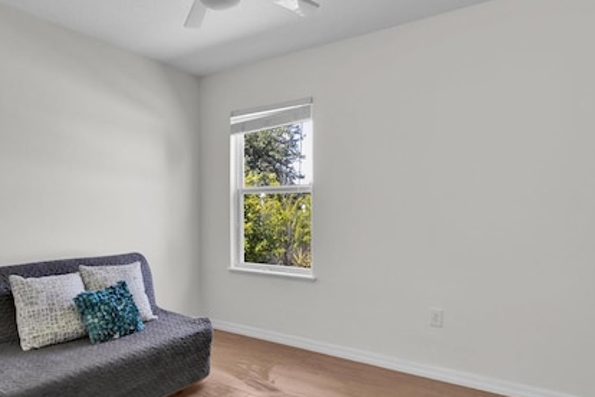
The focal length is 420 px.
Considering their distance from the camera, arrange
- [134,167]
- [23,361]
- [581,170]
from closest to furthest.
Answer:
[23,361] → [581,170] → [134,167]

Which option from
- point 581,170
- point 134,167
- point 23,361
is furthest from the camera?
point 134,167

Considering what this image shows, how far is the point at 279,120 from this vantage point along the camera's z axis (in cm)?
369

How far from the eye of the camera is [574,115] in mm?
2704

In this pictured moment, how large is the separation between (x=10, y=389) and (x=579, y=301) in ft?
9.92

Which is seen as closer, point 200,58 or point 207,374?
point 207,374

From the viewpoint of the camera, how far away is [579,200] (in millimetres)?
2677

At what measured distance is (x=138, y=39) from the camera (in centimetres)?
321

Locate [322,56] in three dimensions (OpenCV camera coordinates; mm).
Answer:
(177, -1134, 3515)

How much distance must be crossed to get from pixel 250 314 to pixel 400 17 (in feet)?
8.71

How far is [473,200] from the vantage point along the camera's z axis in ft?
9.71

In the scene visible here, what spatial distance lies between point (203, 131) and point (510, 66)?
2.59 m

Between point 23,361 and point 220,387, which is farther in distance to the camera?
point 220,387

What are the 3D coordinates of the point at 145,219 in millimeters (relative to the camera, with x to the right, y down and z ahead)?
(-1345, 184, 3579)

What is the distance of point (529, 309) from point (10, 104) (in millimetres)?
3542

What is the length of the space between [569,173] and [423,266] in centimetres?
101

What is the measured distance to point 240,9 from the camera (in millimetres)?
2815

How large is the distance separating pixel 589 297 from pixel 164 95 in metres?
3.43

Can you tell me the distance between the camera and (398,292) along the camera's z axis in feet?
10.4

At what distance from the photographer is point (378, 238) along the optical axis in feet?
10.7

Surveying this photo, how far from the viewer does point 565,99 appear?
2726 mm

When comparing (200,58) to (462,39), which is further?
(200,58)

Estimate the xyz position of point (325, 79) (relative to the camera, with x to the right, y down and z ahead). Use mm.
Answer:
(200, -946, 3502)
